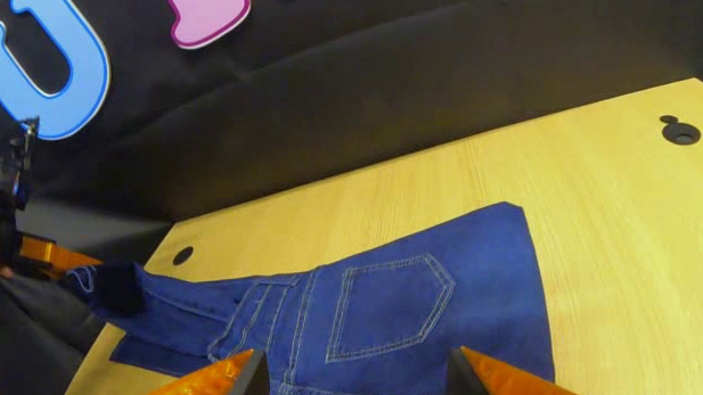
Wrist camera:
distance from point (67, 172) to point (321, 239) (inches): 21.9
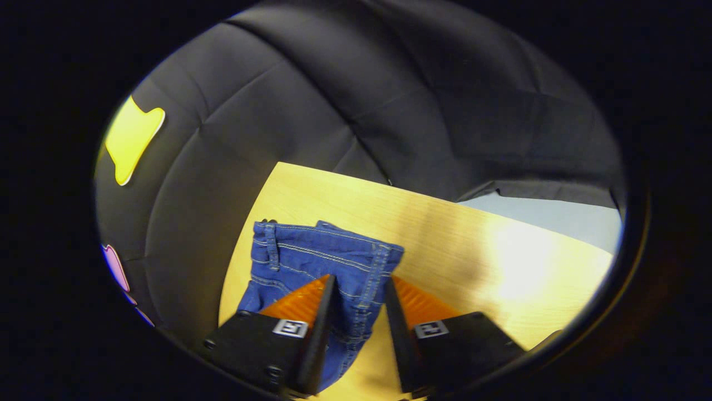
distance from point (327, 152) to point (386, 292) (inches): 16.5
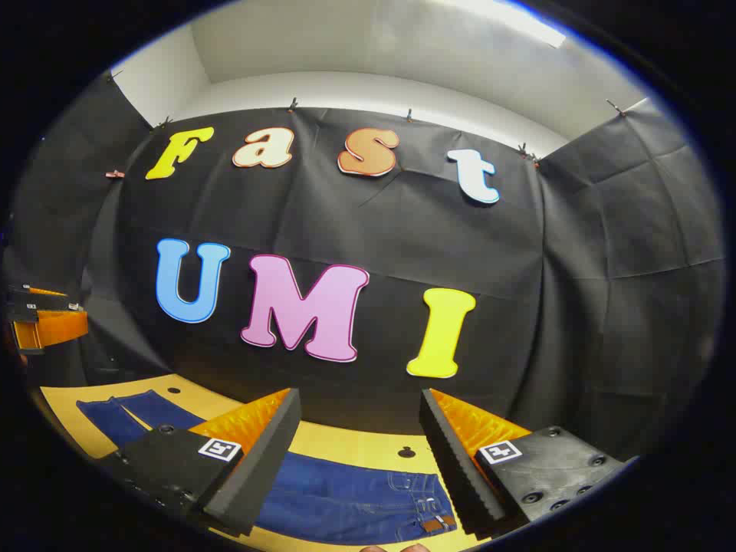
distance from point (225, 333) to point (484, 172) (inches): 42.7
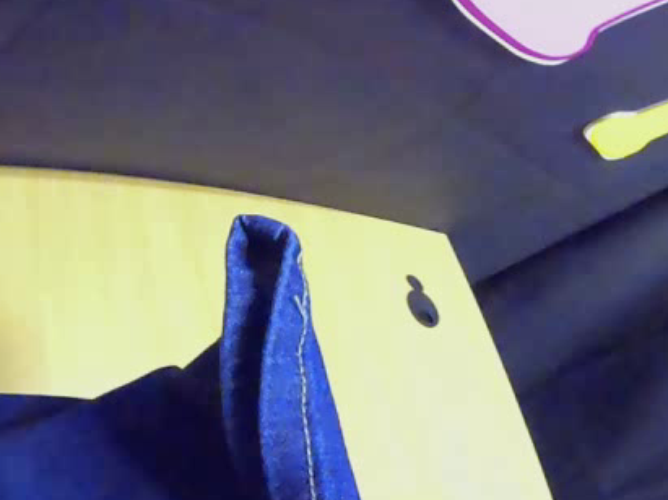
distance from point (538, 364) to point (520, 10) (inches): 32.8
